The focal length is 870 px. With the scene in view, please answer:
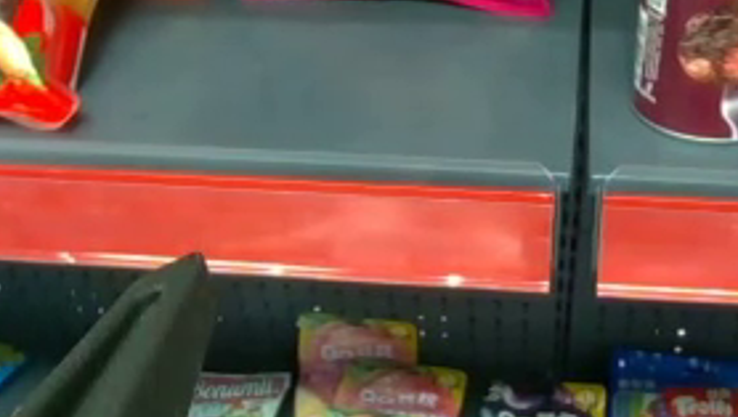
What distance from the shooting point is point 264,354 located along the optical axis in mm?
842

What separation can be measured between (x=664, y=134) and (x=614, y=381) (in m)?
0.410

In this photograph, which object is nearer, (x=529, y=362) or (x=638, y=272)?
(x=638, y=272)

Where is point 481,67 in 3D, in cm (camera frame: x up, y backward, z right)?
(6.5, -41.6, 5.5)

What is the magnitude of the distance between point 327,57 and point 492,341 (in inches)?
16.15

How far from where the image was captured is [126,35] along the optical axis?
478 mm

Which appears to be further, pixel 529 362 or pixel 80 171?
pixel 529 362

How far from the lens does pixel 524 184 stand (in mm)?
333

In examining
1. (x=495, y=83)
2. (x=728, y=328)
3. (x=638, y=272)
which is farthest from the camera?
(x=728, y=328)

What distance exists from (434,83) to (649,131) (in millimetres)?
102

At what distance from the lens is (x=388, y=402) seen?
0.747 metres

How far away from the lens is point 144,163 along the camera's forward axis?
371 mm

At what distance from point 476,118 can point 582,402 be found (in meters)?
0.423

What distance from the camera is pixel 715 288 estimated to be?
1.035ft

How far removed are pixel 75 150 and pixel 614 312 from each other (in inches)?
19.61

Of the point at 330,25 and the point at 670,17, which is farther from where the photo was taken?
the point at 330,25

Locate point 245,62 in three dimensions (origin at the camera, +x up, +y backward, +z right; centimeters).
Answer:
(6.8, -44.0, -5.6)

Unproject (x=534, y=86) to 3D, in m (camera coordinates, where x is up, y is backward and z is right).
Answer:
(0.055, -0.396, 0.077)

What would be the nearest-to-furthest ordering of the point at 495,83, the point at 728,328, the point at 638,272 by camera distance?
the point at 638,272
the point at 495,83
the point at 728,328

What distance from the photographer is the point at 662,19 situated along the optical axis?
339 mm

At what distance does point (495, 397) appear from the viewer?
746 millimetres

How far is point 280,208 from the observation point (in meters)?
0.355

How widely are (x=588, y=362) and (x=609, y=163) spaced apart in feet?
1.522
